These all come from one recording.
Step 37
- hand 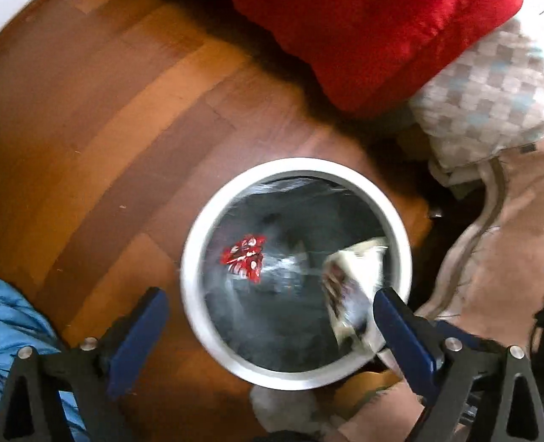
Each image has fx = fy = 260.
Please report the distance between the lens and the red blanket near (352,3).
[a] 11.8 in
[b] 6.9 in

a

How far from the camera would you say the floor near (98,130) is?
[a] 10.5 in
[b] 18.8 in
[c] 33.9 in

b

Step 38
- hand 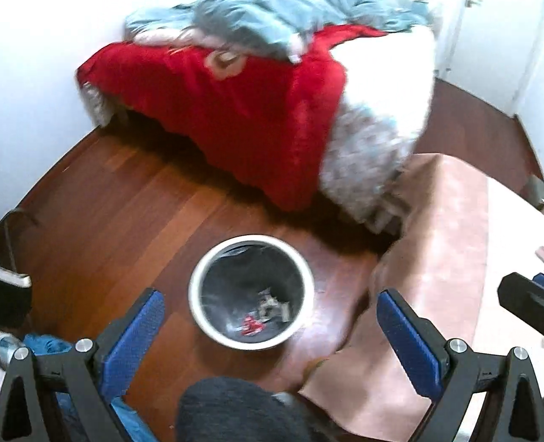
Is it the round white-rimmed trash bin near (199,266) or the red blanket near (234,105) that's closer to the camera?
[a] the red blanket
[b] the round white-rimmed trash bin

b

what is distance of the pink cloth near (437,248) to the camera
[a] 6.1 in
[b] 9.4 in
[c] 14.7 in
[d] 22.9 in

c

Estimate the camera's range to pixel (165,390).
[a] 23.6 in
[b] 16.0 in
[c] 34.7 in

a

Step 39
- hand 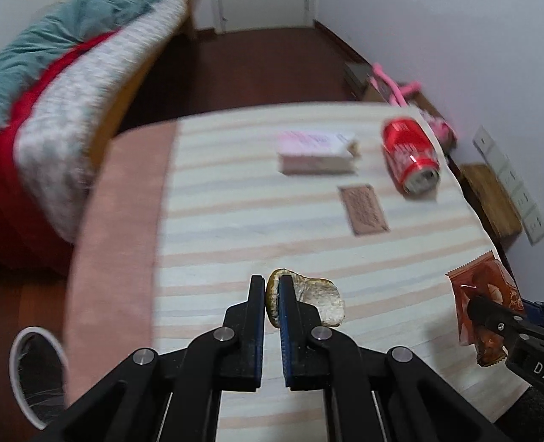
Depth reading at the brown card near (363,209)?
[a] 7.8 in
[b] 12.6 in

b

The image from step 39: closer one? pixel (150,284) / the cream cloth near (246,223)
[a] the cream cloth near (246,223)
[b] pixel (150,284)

b

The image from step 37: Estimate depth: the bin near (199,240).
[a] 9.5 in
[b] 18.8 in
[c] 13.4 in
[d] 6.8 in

a

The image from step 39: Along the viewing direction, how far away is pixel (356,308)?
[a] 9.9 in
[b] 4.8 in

a

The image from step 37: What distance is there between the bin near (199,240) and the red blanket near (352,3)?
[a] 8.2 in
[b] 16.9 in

b

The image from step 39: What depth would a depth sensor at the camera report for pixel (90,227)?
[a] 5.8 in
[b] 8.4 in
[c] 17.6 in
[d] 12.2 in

d

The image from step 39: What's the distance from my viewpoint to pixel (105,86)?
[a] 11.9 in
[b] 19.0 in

b

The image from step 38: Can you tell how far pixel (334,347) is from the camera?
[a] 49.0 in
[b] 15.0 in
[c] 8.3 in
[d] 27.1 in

d

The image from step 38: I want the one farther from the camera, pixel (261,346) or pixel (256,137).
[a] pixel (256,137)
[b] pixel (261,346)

a

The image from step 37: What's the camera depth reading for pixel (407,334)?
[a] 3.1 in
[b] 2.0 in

a

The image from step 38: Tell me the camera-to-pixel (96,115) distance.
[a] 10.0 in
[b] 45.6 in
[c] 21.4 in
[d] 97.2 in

b

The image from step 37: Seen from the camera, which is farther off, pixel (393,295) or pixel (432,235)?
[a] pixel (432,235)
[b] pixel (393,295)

a

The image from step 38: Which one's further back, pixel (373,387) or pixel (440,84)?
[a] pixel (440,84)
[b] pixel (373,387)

a

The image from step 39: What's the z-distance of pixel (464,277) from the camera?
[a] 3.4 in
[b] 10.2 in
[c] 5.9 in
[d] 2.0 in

c

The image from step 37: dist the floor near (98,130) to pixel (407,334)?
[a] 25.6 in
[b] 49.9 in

a

